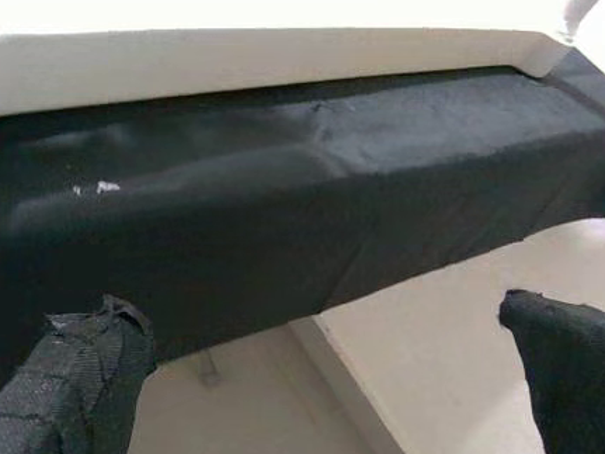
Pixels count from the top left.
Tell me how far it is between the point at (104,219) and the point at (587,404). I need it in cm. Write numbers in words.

eighteen centimetres

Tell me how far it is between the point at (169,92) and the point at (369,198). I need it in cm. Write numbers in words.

twelve centimetres

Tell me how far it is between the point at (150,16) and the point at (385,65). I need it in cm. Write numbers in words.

twenty centimetres

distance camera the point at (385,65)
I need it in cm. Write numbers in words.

thirty-nine centimetres

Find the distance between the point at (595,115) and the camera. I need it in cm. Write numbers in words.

fifty-five centimetres

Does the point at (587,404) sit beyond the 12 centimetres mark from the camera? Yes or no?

no

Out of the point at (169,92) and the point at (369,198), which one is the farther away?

the point at (369,198)

